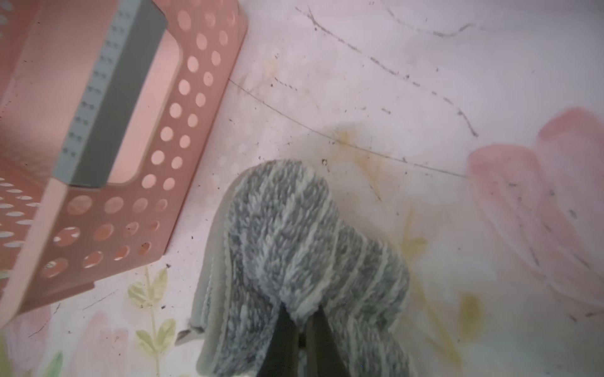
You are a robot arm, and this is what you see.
Q: Based on this wrist cam shot, is the pink basket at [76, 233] left of where the TCP is now?
A: yes
Q: gripper to the fluffy grey cloth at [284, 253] move?? left right up down fwd back
[inches]
A: left 0.3 inches, up 1.2 inches and back 0.0 inches
Q: the depth at the pink basket? [inches]
A: about 4.0 inches
